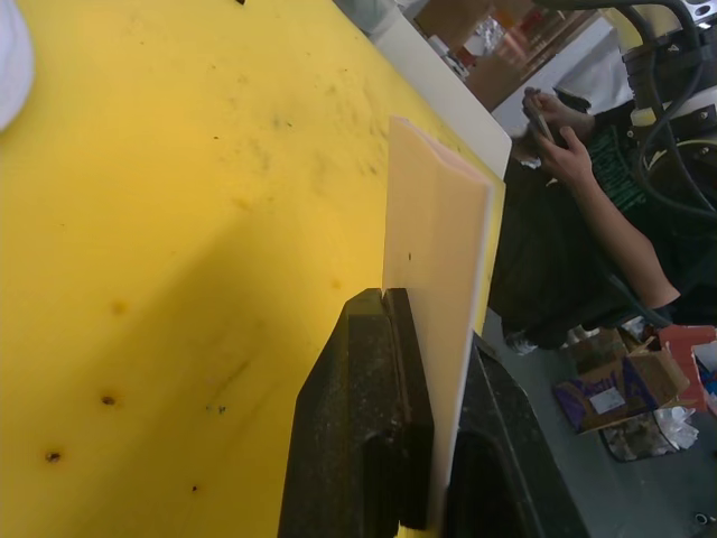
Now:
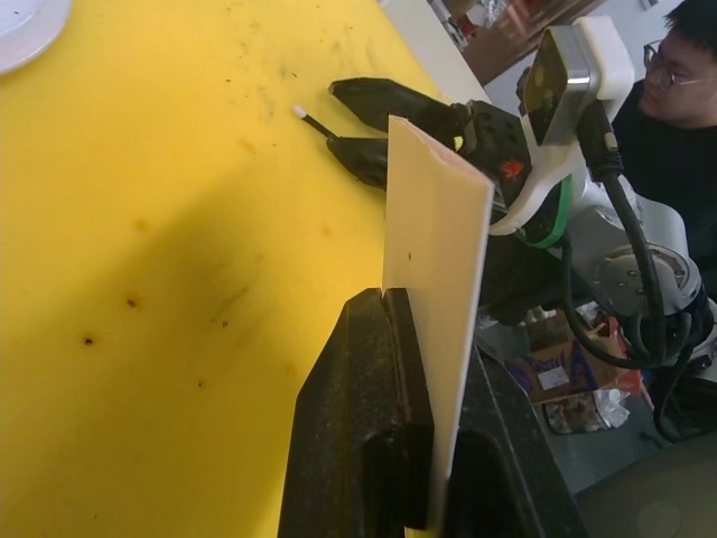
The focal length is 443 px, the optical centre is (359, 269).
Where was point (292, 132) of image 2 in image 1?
[291, 183]
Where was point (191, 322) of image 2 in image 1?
[180, 412]
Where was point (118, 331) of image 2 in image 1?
[91, 437]
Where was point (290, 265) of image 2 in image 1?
[296, 328]
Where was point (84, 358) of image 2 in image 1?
[48, 477]
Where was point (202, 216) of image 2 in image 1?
[191, 287]
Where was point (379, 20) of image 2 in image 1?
[374, 60]
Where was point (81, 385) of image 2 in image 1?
[41, 514]
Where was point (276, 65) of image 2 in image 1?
[268, 116]
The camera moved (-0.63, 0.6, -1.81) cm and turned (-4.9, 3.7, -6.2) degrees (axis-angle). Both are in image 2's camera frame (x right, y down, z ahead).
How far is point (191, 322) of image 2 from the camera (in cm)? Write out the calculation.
Match in image 1: (180, 412)
Lens distortion: small
Without the rotation = (180, 412) rotated by (4.9, -3.7, 6.2) degrees = (138, 353)
Parallax in x = 138 - 191 = -53 px
Pixels from centre = 138 - 359 = -221 px
Depth = (focal length * move right - pixels from centre * move ahead) / parallax = (443 * (-0.63) - (-221) * (-1.81)) / (-53) = (-279.09 - 400.01) / (-53) = -679.1 / (-53) = 12.8 cm
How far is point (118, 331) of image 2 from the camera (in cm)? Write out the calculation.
Match in image 1: (91, 437)
Lens distortion: small
Without the rotation = (91, 437) rotated by (4.9, -3.7, 6.2) degrees = (43, 370)
Parallax in x = 43 - 118 = -75 px
Pixels from centre = 43 - 359 = -316 px
Depth = (focal length * move right - pixels from centre * move ahead) / parallax = (443 * (-0.63) - (-316) * (-1.81)) / (-75) = (-279.09 - 571.96) / (-75) = -851.05 / (-75) = 11.3 cm
